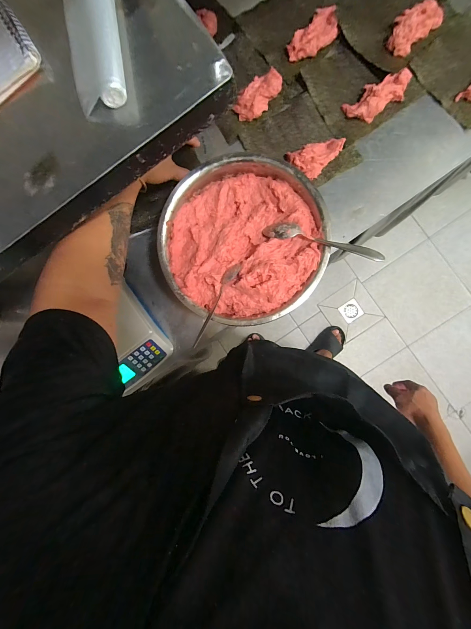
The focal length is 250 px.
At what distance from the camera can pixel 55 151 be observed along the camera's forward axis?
26.7 cm

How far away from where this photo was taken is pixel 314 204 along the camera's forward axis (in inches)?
17.16

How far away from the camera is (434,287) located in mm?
1292

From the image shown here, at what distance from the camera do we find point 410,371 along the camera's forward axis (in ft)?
4.24

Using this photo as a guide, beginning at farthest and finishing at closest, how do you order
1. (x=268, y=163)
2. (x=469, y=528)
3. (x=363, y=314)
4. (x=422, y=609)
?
(x=363, y=314), (x=268, y=163), (x=469, y=528), (x=422, y=609)

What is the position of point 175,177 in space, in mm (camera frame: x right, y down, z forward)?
(-109, -248, 461)

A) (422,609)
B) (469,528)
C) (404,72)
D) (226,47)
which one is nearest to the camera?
(422,609)

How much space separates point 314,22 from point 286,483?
80.5cm

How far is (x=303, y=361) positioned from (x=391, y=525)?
19.7 centimetres

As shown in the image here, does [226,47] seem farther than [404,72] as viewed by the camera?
Yes

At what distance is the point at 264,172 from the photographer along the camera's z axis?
458 millimetres

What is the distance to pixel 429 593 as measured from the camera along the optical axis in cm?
14.6

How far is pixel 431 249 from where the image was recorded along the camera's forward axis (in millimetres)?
1297

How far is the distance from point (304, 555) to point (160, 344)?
43.8cm

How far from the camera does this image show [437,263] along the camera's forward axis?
4.236 ft

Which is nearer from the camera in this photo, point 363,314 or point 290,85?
point 290,85

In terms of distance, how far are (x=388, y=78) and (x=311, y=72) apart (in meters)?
0.15

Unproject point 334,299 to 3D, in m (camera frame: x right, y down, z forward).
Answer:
(0.517, -0.076, 1.332)

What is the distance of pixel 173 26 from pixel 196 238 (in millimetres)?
248

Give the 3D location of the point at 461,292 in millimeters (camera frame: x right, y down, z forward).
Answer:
(1107, -108, 1262)

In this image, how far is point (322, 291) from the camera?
4.368ft

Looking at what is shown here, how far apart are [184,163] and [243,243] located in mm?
197
